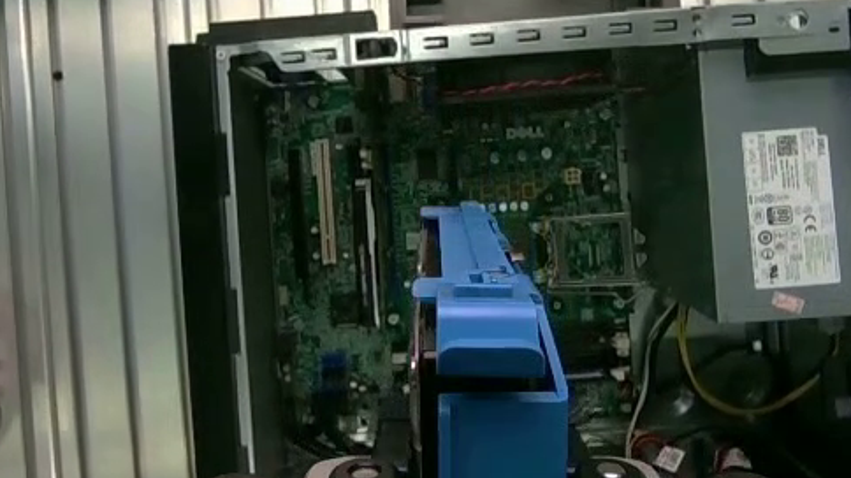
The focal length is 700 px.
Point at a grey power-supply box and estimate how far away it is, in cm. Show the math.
Pixel: (769, 192)
Edge pixels: (748, 51), (758, 320)
Size in pixels = √((758 − 748)² + (320 − 51)²) = 269 px
True size ≈ 13.2 cm
Distance = focal length × true size ÷ size in pixels = 700 × 13.2 ÷ 269 = 34.3 cm
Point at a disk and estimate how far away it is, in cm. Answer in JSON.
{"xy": [482, 433], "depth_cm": 11.3}
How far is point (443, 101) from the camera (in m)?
0.347
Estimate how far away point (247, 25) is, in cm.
36.5
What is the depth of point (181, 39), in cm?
51.4
